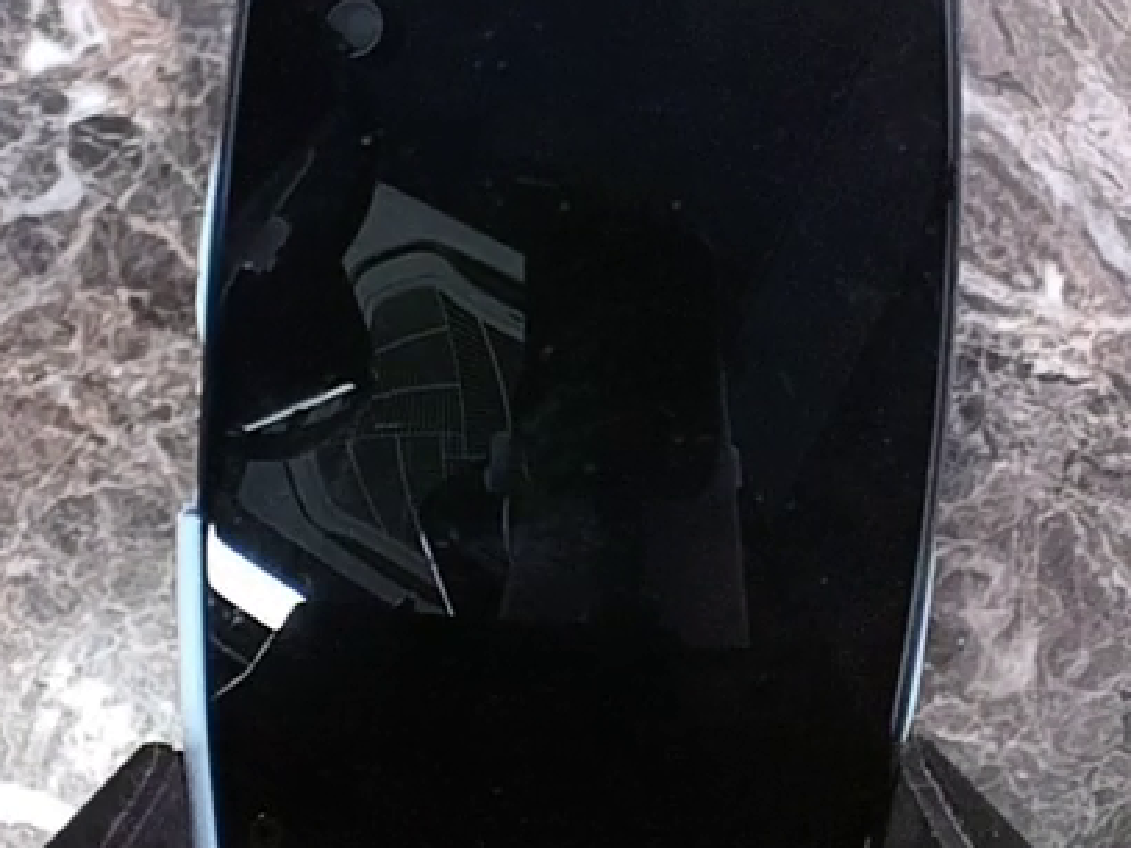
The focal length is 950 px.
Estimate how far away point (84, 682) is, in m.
0.101
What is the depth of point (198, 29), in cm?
10.8
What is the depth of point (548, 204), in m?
0.100
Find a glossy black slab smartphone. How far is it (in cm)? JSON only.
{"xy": [573, 301], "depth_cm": 9.9}
